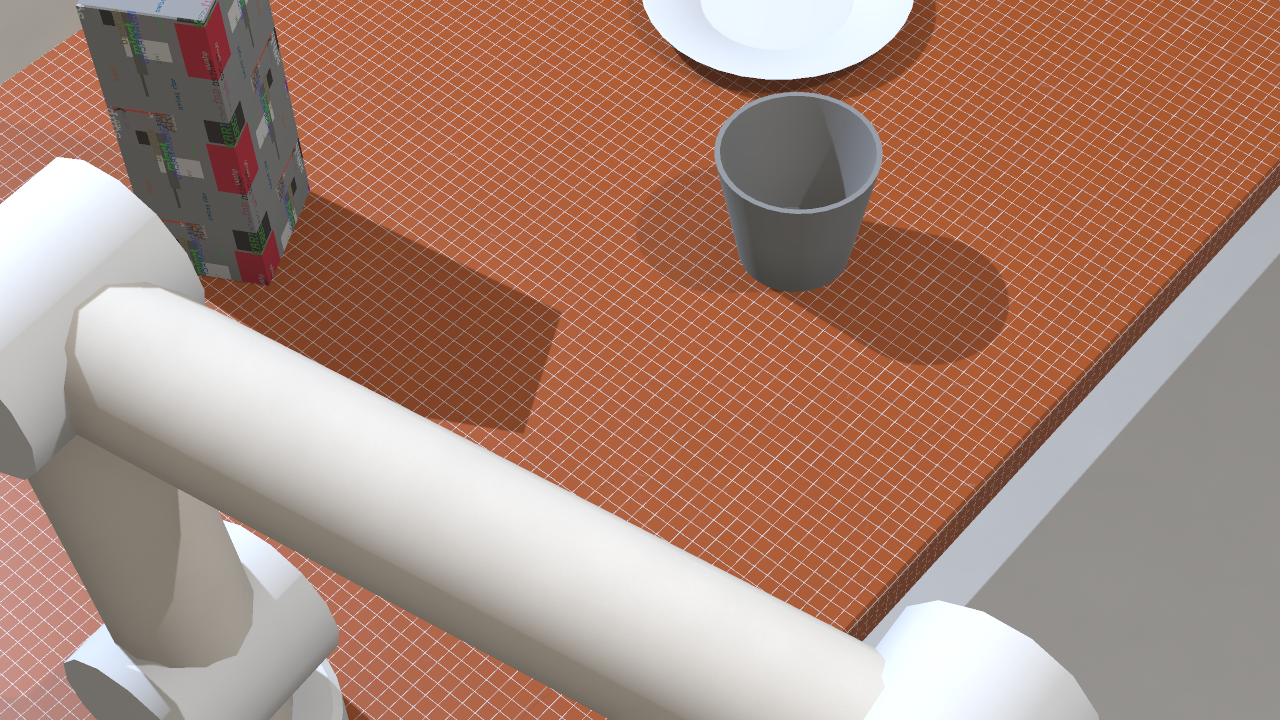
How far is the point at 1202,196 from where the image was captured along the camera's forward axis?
122.2 cm

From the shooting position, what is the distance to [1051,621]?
1918mm

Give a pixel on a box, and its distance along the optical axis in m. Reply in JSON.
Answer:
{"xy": [204, 125], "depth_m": 1.104}

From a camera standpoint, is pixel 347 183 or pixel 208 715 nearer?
pixel 208 715

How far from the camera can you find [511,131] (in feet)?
4.161

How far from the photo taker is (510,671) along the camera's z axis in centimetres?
104.3

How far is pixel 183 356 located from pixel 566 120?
0.553m

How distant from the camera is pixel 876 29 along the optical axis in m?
1.295

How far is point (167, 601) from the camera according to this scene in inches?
34.34

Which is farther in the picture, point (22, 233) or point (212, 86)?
point (212, 86)

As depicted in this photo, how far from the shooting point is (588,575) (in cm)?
71.3

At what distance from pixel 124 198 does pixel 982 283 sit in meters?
0.555

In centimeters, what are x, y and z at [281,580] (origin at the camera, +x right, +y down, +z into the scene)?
(-15.5, 9.5, 93.2)

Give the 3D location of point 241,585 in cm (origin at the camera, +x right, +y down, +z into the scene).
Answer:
(-16.8, 9.5, 91.0)

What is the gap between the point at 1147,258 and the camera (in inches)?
47.03

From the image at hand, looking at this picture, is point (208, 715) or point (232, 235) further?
point (232, 235)

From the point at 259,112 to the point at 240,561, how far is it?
1.037ft

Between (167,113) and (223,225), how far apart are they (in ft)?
0.275
